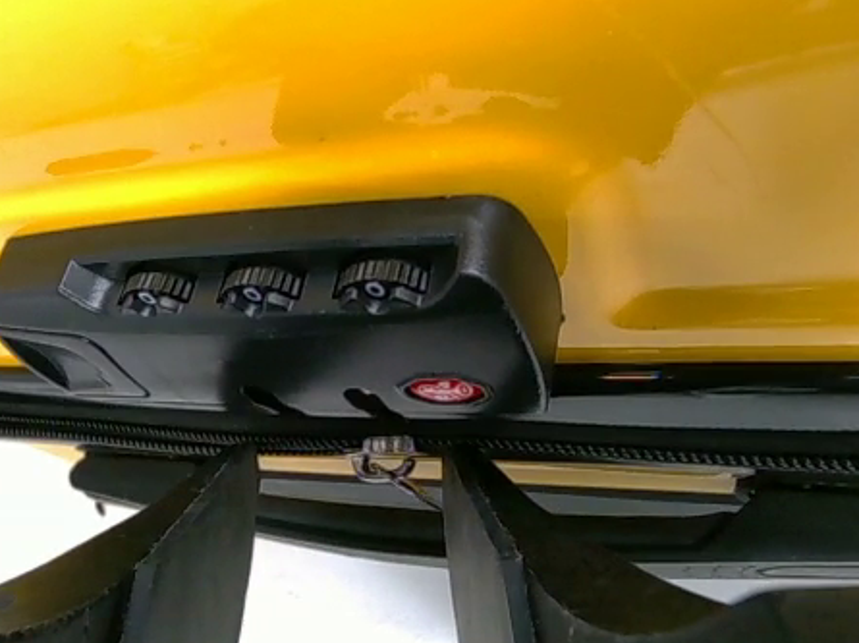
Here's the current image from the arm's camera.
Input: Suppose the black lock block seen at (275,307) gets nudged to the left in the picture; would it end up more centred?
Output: no
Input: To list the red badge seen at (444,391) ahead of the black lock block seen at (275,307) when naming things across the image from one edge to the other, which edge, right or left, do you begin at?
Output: right
